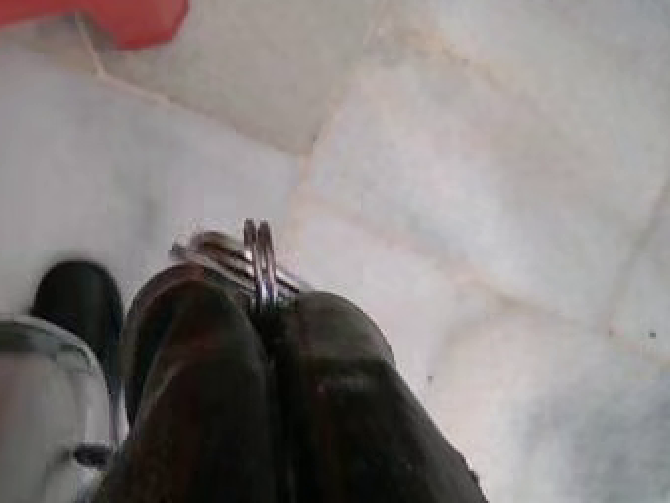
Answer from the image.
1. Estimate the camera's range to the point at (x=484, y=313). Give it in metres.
0.668 metres.
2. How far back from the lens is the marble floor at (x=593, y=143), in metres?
0.682 metres.
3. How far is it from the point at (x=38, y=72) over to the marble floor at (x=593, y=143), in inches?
17.6 inches.
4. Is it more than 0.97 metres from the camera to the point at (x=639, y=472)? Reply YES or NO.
NO.
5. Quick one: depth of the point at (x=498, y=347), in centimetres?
67.1 centimetres.
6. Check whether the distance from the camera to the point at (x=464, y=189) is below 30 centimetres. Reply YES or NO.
NO.
